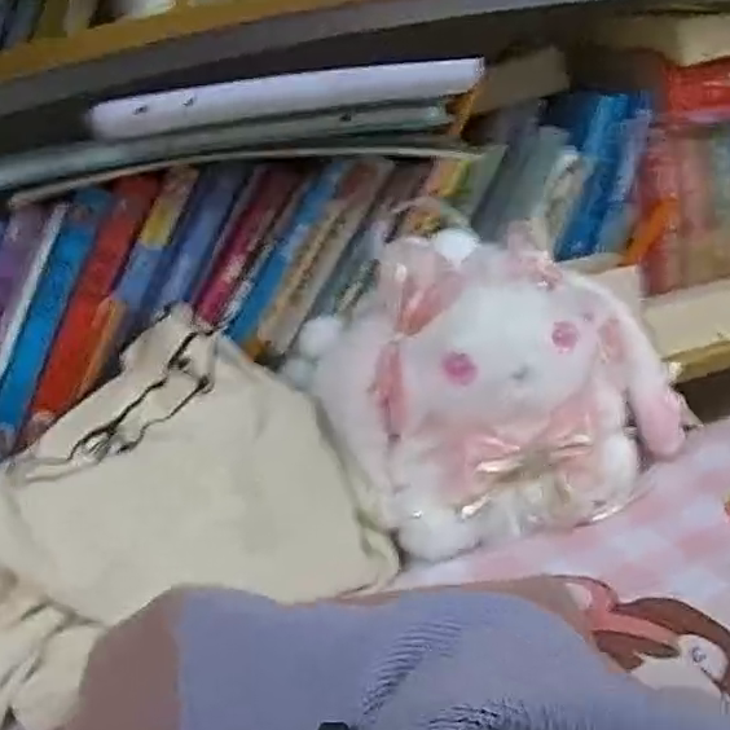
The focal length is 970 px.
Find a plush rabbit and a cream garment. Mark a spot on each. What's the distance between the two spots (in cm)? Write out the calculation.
Plush rabbit: at (488, 379), depth ≈ 51.7 cm
Cream garment: at (165, 484), depth ≈ 53.9 cm
Difference across the image ≈ 19.0 cm
Depth difference = 53.9 - 51.7 = 2.2 cm
Total distance = sqrt(difference across the image^2 + depth difference^2) = sqrt(19.0^2 + 2.2^2) = 19.1 cm
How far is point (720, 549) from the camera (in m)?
0.528
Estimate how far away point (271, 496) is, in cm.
54.1
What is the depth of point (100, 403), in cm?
56.3
